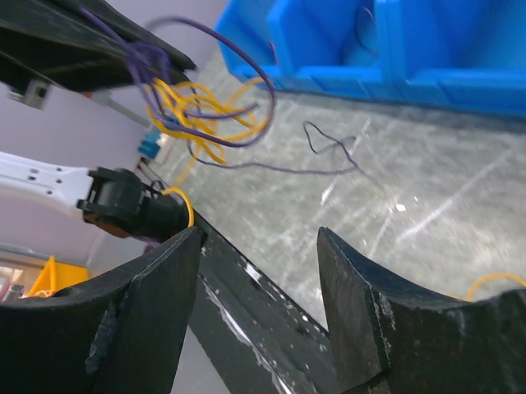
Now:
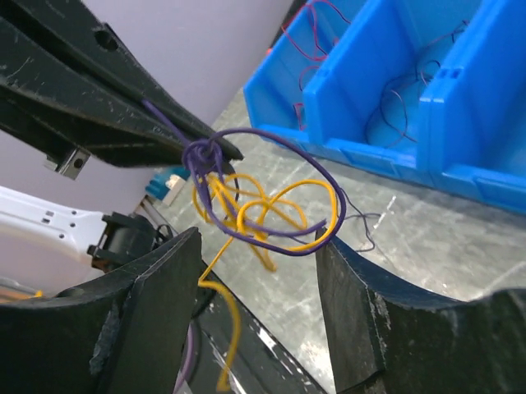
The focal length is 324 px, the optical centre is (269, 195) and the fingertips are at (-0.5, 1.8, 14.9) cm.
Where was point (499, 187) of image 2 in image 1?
[463, 86]
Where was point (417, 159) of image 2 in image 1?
[382, 72]
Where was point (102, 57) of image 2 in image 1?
out of view
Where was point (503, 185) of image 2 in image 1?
[467, 83]
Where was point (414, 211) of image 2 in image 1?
[388, 130]
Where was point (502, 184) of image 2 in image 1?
[466, 82]
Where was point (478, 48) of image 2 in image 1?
out of view
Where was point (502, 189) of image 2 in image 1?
[466, 87]
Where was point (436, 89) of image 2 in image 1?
out of view
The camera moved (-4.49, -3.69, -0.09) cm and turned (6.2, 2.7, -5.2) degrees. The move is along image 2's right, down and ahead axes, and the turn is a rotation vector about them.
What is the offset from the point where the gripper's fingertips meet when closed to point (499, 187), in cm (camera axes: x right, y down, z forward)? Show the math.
In image 1: (463, 86)
Lens distortion: small
Without the rotation = (463, 86) rotated by (-6.2, -2.7, 5.2) degrees = (445, 142)
Shift in x = 445 - 499 = -54 px
Pixels from centre = 445 - 269 = 176 px
Depth = (focal length × move right - pixels from centre × move ahead) / shift = (324 × (-4.49) - 176 × (-0.09)) / (-54) = (-1454.76 - (-15.84)) / (-54) = -1438.92 / (-54) = 26.6 cm
Right of the camera ≈ 19.2 cm
Down from the camera ≈ -0.7 cm
From the fingertips = (right, down, depth) - fingertips = (19.2, -0.7, 26.6) - (-0.5, 1.8, 14.9) = (19.7, -2.5, 11.7) cm
If I closed now, would that point be between the fingertips? no
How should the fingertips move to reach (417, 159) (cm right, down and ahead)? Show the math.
In image 1: (382, 72)
Lens distortion: small
Without the rotation = (382, 72) rotated by (-6.2, -2.7, 5.2) degrees = (370, 122)
Shift in x = 370 - 417 = -47 px
Pixels from centre = 370 - 269 = 101 px
Depth = (focal length × move right - pixels from centre × move ahead) / shift = (324 × (-4.49) - 101 × (-0.09)) / (-47) = (-1454.76 - (-9.09)) / (-47) = -1445.67 / (-47) = 30.8 cm
Right of the camera = (x - centre x) × depth / focal length = (417 - 269) × 30.8 / 324 = 14.1 cm
Down from the camera = (y - centre y) × depth / focal length = (159 - 195) × 30.8 / 324 = -3.4 cm
From the fingertips = (right, down, depth) - fingertips = (14.1, -3.4, 30.8) - (-0.5, 1.8, 14.9) = (14.6, -5.2, 15.9) cm
If I closed now, would that point be between the fingertips? no
